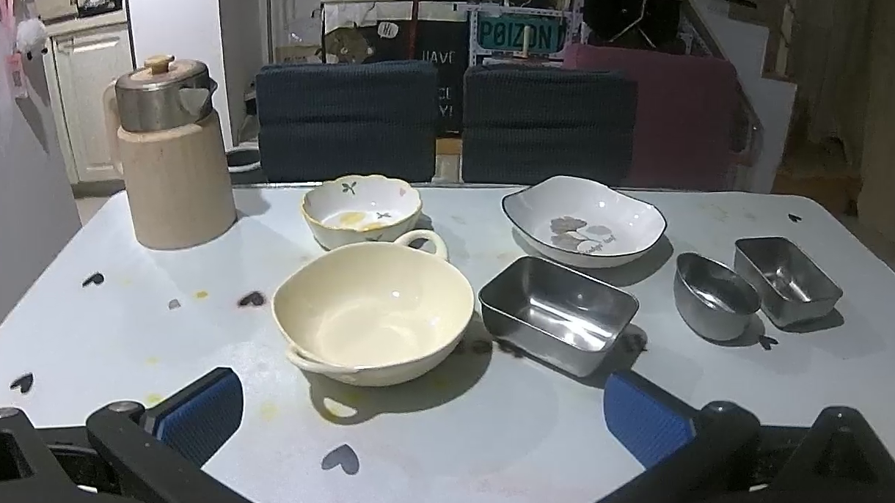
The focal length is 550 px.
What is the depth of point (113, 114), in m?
0.66
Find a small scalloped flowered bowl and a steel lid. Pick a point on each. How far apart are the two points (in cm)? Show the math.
Small scalloped flowered bowl: pixel (362, 211), depth ~ 75.9 cm
Steel lid: pixel (158, 99), depth ~ 59.0 cm
Gap in the image plane ~ 26.6 cm
Depth gap = 75.9 - 59.0 = 16.9 cm
Total distance = sqrt(gap in the image plane**2 + depth gap**2) = sqrt(26.6**2 + 16.9**2) = 31.5 cm
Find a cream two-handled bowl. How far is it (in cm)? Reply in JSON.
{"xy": [373, 316], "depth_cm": 57.6}
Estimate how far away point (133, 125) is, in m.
0.60
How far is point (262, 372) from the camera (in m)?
0.49
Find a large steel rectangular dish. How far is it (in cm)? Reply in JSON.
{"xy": [556, 316], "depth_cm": 57.2}
